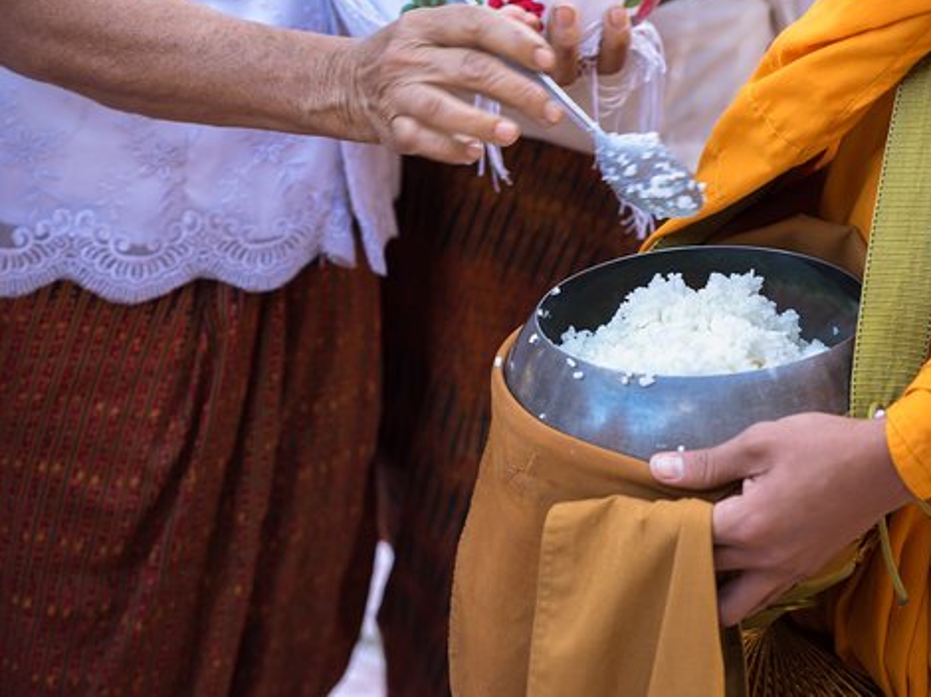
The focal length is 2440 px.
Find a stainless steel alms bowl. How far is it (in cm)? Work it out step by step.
Position in the image: (682, 397)
Edges: (508, 381), (852, 325)
Span in pixels = √((852 - 508)² + (381 - 325)²) = 349 px
True span ≈ 19.7 cm
Distance from the camera = focal length × true span / span in pixels = 2440 × 19.7 / 349 = 137.7 cm
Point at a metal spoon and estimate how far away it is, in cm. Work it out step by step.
Position in the image: (628, 157)
Edges: (454, 0), (692, 214)
Span in pixels = √((692 - 454)² + (214 - 0)²) = 320 px
True span ≈ 19.3 cm
Distance from the camera = focal length × true span / span in pixels = 2440 × 19.3 / 320 = 147.2 cm
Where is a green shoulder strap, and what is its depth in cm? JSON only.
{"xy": [908, 240], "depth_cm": 138.4}
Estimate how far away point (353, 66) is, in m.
1.558
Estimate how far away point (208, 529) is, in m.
1.807
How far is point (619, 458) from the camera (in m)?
1.353
